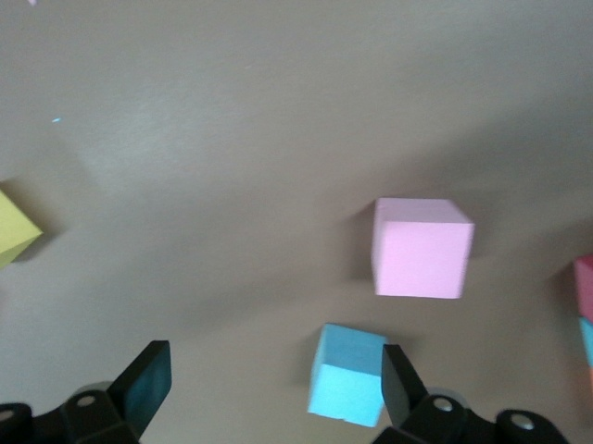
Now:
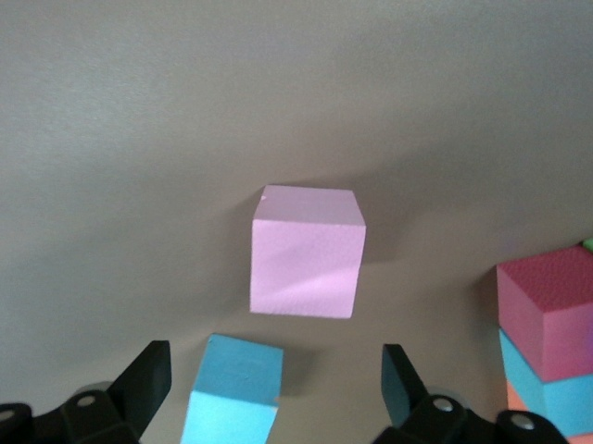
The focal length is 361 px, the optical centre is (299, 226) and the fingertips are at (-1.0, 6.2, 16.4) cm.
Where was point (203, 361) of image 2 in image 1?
[323, 343]
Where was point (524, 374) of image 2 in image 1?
out of view
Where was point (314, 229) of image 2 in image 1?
[428, 228]
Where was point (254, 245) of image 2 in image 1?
[378, 242]
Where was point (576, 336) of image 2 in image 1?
out of view
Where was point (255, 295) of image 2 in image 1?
[381, 281]
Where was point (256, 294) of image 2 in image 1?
[382, 280]
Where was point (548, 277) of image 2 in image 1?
out of view
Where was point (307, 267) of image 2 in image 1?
[423, 258]
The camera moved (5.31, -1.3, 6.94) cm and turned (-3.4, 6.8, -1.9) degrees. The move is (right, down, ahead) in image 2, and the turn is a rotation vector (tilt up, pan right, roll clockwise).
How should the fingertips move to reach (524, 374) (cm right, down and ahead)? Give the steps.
In image 1: out of view, so can't triangulate
Depth by eye ≈ 26.7 cm
Right of the camera ≈ 16.9 cm
Down from the camera ≈ 11.1 cm
Offset = (right, down, depth) − fingertips = (16.9, 11.1, 26.7) − (-1.0, 6.2, 16.4) = (17.9, 4.9, 10.3) cm
Between the fingers? no
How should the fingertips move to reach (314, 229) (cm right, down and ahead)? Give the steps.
In image 1: (428, 228)
Lens distortion: small
With the camera's turn undone = (428, 228) rotated by (3.4, -6.8, 1.9) degrees = (382, 210)
Disparity in x = 382 − 314 = 68 px
Pixels from centre = 382 − 299 = 83 px
Depth = (focal length × move right − pixels from centre × move ahead) ÷ disparity = (361 × 5.31 − 83 × 6.94) ÷ 68 = (1916.91 − 576.02) ÷ 68 = 1340.89 ÷ 68 = 19.7 cm
Right of the camera = (x − centre x) × depth ÷ focal length = (314 − 299) × 19.7 ÷ 361 = 0.8 cm
Down from the camera = (y − centre y) × depth ÷ focal length = (229 − 226) × 19.7 ÷ 361 = 0.2 cm
Offset = (right, down, depth) − fingertips = (0.8, 0.2, 19.7) − (-1.0, 6.2, 16.4) = (1.8, -6.0, 3.3) cm
Between the fingers? no
